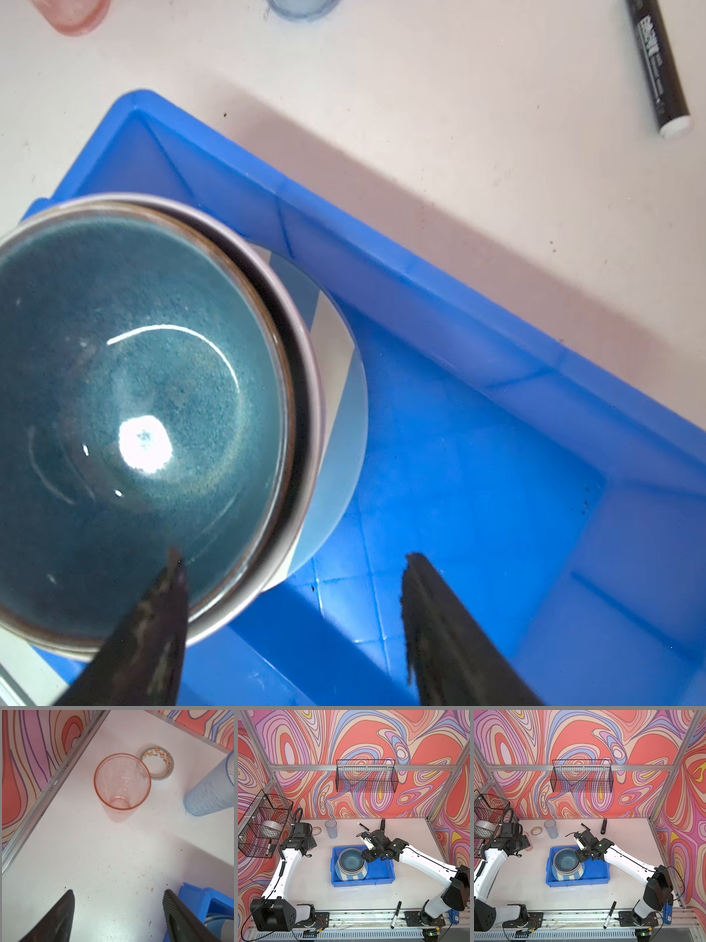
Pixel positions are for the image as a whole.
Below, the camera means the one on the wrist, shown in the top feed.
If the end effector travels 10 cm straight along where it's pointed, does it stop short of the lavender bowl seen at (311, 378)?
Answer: Nope
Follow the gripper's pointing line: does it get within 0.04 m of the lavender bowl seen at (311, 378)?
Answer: Yep
